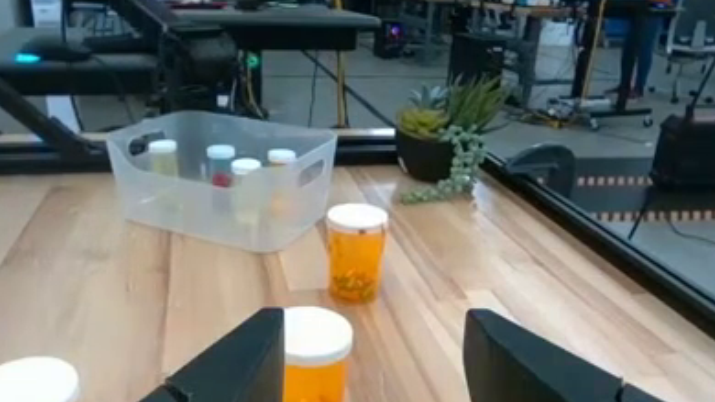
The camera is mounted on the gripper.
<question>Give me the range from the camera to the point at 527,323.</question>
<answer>About 43.9 cm.</answer>
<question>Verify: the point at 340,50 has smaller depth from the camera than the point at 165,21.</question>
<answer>No.</answer>
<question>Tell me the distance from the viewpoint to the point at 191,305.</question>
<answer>About 43.3 cm.</answer>
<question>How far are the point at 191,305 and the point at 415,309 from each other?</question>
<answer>About 16.8 cm.</answer>
